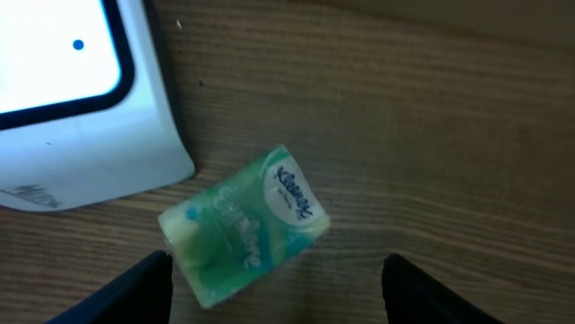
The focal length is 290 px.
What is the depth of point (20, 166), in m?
0.116
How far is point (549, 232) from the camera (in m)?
0.182
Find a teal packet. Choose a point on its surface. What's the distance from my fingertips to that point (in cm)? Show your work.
Where the fingertips would meet: pixel (284, 268), depth ≈ 9.5 cm
Teal packet: pixel (243, 226), depth ≈ 14.3 cm
Forward = object depth - fingertip depth = 14.3 - 9.5 = 4.8 cm
Right of the fingertips ≈ -2.0 cm
Down from the fingertips ≈ -0.3 cm
Total distance = sqrt(forward^2 + right^2 + down^2) = sqrt(4.8^2 + (-2.0)^2 + (-0.3)^2) = 5.2 cm
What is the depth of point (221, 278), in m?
0.140
